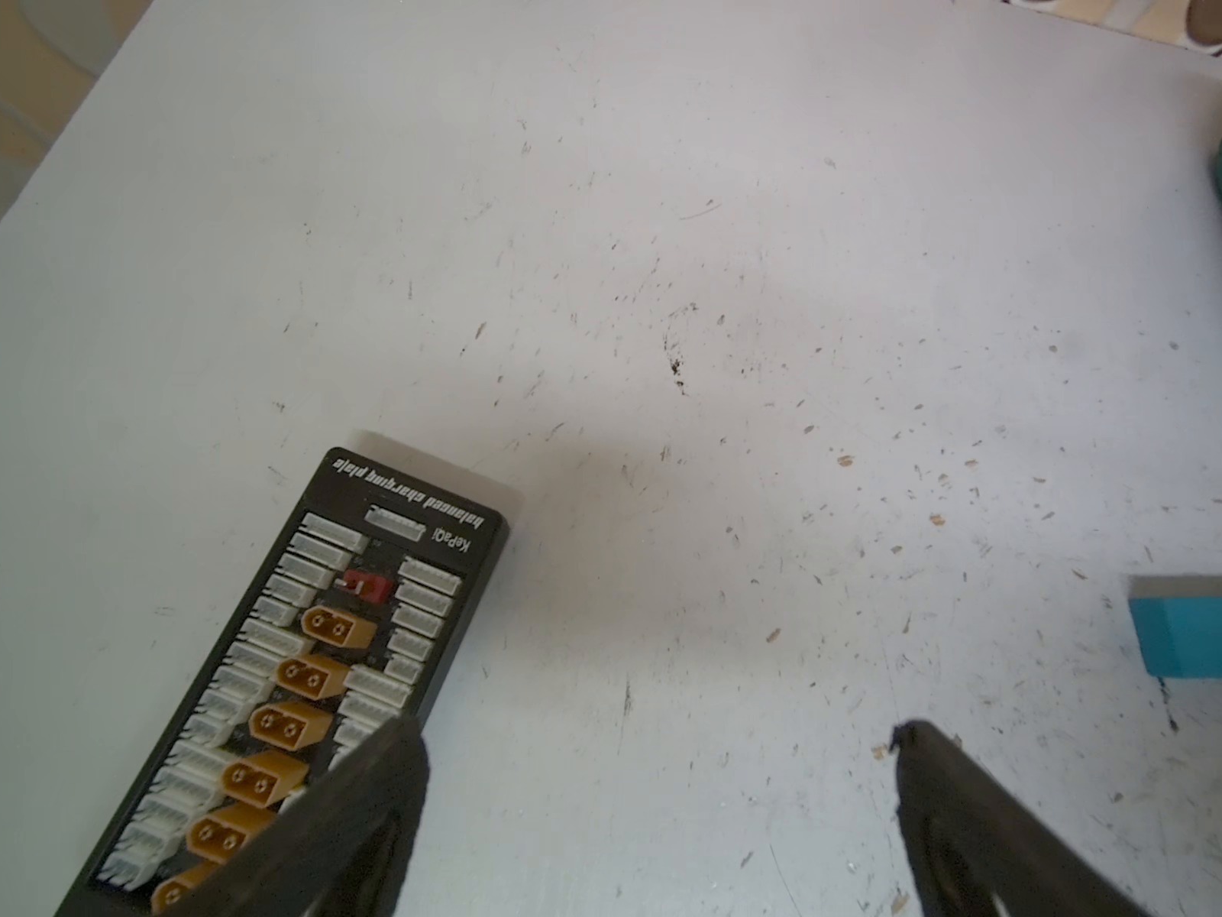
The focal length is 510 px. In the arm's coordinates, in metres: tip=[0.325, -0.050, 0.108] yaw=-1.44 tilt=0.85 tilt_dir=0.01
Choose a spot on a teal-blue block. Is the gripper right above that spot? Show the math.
Teal-blue block: at (1204, 638)
Where the gripper would land: (622, 705)
Gap right in the picture ≈ 0.233 m
Gap up in the picture ≈ 0.021 m
Picture right, in the arm's axes = (cos(yaw), sin(yaw)) = (cos(-1.44), sin(-1.44)) = (0.130, -0.991)
Picture up, in the arm's axes = (-sin(yaw), cos(yaw)) = (0.991, 0.130)
Move = gap right × picture right + gap up × picture up = 0.233 × (0.130, -0.991) + 0.021 × (0.991, 0.130) = (0.051, -0.228) m
Target = tip + move = (0.325, -0.050) + (0.051, -0.228) = (0.376, -0.278) m
Length of the move = √(0.051² + (-0.228)²) = 0.234 m
Lined up (within 0.02 m)? 0.234 ≥ 0.02, so no
